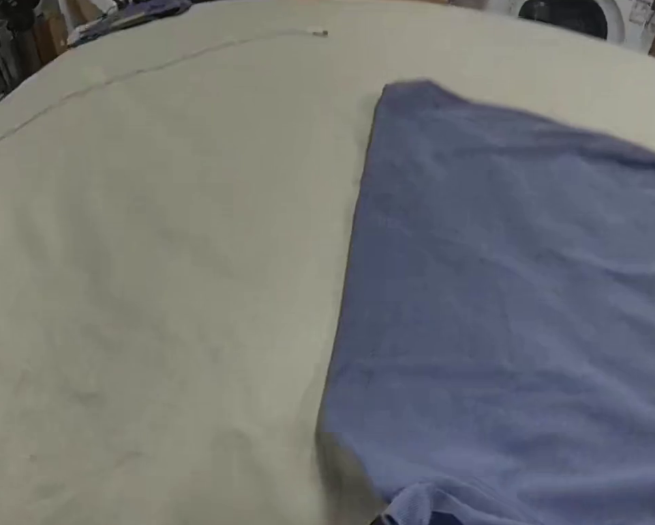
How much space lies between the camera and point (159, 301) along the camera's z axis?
8.98 inches

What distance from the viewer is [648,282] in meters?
0.216

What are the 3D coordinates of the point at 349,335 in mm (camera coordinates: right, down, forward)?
(11, 39, 204)

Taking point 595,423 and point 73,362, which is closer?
point 595,423

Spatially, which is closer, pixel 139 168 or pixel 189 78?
pixel 139 168

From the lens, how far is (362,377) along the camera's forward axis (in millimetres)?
188

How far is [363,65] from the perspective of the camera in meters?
0.446

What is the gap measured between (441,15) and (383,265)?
0.706 meters

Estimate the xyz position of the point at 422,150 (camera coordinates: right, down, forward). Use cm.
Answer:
(7.5, -9.5, 31.1)

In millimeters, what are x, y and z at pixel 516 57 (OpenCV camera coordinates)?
(268, -335, 510)

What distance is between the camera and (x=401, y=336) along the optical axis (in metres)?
0.201

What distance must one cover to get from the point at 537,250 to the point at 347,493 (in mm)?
197

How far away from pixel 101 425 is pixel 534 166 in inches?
14.35

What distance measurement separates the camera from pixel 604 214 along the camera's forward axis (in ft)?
0.858

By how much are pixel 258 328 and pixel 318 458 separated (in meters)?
0.078

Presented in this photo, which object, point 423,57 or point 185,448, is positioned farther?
point 423,57

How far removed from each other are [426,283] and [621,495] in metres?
0.162

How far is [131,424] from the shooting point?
179 millimetres

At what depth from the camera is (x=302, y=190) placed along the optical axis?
285mm

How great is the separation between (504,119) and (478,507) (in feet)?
1.134

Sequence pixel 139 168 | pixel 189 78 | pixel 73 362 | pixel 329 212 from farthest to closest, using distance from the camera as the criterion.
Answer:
1. pixel 189 78
2. pixel 139 168
3. pixel 329 212
4. pixel 73 362

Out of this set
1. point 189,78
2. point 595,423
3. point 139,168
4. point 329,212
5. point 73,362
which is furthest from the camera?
point 189,78

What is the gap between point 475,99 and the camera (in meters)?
0.385
